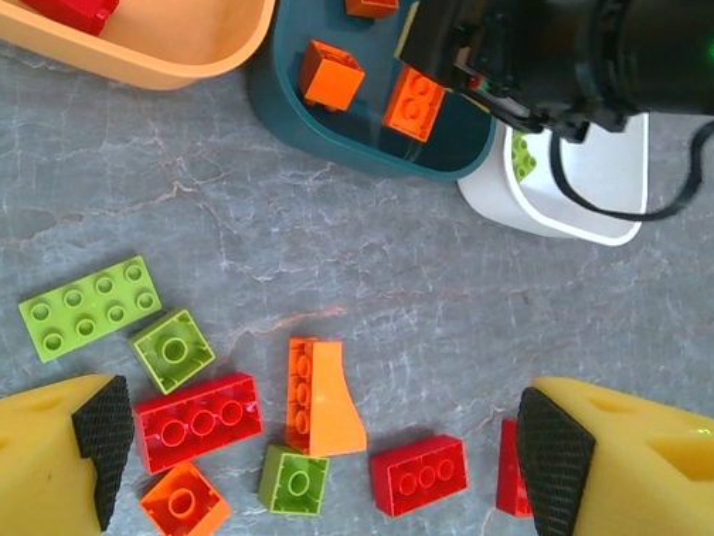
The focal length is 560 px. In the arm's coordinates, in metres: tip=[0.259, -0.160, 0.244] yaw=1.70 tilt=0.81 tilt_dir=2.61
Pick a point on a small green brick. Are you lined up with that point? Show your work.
Small green brick: at (295, 478)
Where the gripper would land if it went straight down: (93, 327)
Error right in the picture ≈ 0.113 m
Error up in the picture ≈ -0.090 m
Picture right, in the arm's axes = (cos(yaw), sin(yaw)) = (cos(1.70), sin(1.70)) = (-0.129, 0.992)
Picture up, in the arm's axes = (-sin(yaw), cos(yaw)) = (-0.992, -0.129)
Move = error right × picture right + error up × picture up = 0.113 × (-0.129, 0.992) + (-0.090) × (-0.992, -0.129) = (0.075, 0.124) m
New position = tip + move = (0.259, -0.160) + (0.075, 0.124) = (0.334, -0.036) m
Length of the move = √(0.075² + 0.124²) = 0.145 m
Lined up (within 0.02 m)? 0.145 ≥ 0.02, so no
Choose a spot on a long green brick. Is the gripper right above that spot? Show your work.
Long green brick: at (89, 305)
Where the gripper would land if it went straight down: (93, 327)
Error right in the picture ≈ -0.003 m
Error up in the picture ≈ 0.010 m
Picture right, in the arm's axes = (cos(yaw), sin(yaw)) = (cos(1.70), sin(1.70)) = (-0.129, 0.992)
Picture up, in the arm's axes = (-sin(yaw), cos(yaw)) = (-0.992, -0.129)
Move = error right × picture right + error up × picture up = -0.003 × (-0.129, 0.992) + 0.010 × (-0.992, -0.129) = (-0.010, -0.004) m
New position = tip + move = (0.259, -0.160) + (-0.010, -0.004) = (0.249, -0.164) m
Length of the move = √((-0.010)² + (-0.004)²) = 0.011 m
Lined up (within 0.02 m)? 0.011 < 0.02, so yes
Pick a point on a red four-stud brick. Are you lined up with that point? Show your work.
Red four-stud brick: at (199, 420)
Where the gripper would land if it went straight down: (93, 327)
Error right in the picture ≈ 0.054 m
Error up in the picture ≈ -0.050 m
Picture right, in the arm's axes = (cos(yaw), sin(yaw)) = (cos(1.70), sin(1.70)) = (-0.129, 0.992)
Picture up, in the arm's axes = (-sin(yaw), cos(yaw)) = (-0.992, -0.129)
Move = error right × picture right + error up × picture up = 0.054 × (-0.129, 0.992) + (-0.050) × (-0.992, -0.129) = (0.043, 0.060) m
New position = tip + move = (0.259, -0.160) + (0.043, 0.060) = (0.302, -0.100) m
Length of the move = √(0.043² + 0.060²) = 0.074 m
Lined up (within 0.02 m)? 0.074 ≥ 0.02, so no
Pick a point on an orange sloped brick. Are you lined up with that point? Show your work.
Orange sloped brick: at (322, 399)
Where the gripper would land if it went straight down: (93, 327)
Error right in the picture ≈ 0.120 m
Error up in the picture ≈ -0.044 m
Picture right, in the arm's axes = (cos(yaw), sin(yaw)) = (cos(1.70), sin(1.70)) = (-0.129, 0.992)
Picture up, in the arm's axes = (-sin(yaw), cos(yaw)) = (-0.992, -0.129)
Move = error right × picture right + error up × picture up = 0.120 × (-0.129, 0.992) + (-0.044) × (-0.992, -0.129) = (0.028, 0.125) m
New position = tip + move = (0.259, -0.160) + (0.028, 0.125) = (0.287, -0.035) m
Length of the move = √(0.028² + 0.125²) = 0.128 m
Lined up (within 0.02 m)? 0.128 ≥ 0.02, so no
